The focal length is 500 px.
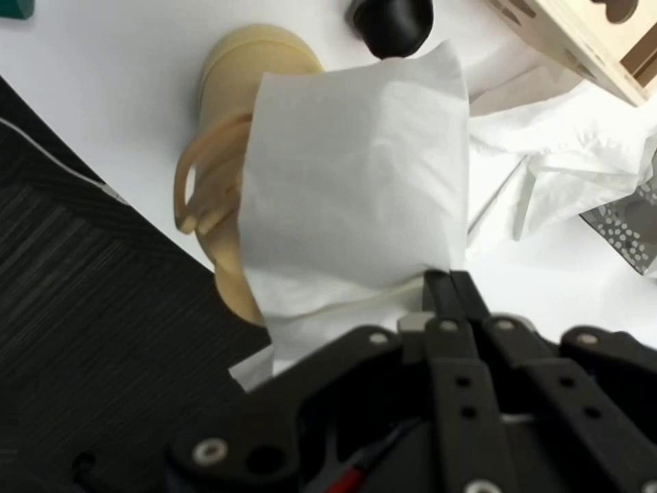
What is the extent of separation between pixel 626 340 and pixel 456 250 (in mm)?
61

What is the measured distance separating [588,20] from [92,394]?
1.701m

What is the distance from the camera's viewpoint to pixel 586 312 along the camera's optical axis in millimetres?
631

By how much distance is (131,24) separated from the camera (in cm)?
35.9

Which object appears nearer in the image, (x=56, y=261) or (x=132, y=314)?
(x=56, y=261)

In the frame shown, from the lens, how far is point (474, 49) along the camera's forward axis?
1.332 ft

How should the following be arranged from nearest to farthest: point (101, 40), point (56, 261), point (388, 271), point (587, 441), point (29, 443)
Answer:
point (587, 441), point (388, 271), point (101, 40), point (56, 261), point (29, 443)

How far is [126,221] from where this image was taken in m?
1.278

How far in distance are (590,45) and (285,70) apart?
6.81 inches

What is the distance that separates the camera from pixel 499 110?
393 mm

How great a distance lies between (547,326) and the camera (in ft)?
2.074

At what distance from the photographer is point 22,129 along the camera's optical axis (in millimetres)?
1107

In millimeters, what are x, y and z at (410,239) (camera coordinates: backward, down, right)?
(-163, -2, 27)

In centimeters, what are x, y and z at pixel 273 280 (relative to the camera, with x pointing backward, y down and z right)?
(-17.3, 1.2, -1.9)

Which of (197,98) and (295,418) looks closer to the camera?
(295,418)

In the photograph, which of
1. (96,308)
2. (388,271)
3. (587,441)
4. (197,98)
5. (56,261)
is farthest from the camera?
(96,308)

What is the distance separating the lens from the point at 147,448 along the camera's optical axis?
1811mm

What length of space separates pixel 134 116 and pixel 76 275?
1.084m

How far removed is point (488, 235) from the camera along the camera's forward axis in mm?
513

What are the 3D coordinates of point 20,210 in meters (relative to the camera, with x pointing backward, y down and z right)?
(-1.213, -0.084, -0.715)

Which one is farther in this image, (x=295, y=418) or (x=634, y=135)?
(x=634, y=135)

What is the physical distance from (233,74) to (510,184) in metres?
0.295

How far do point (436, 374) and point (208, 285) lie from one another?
4.582 ft
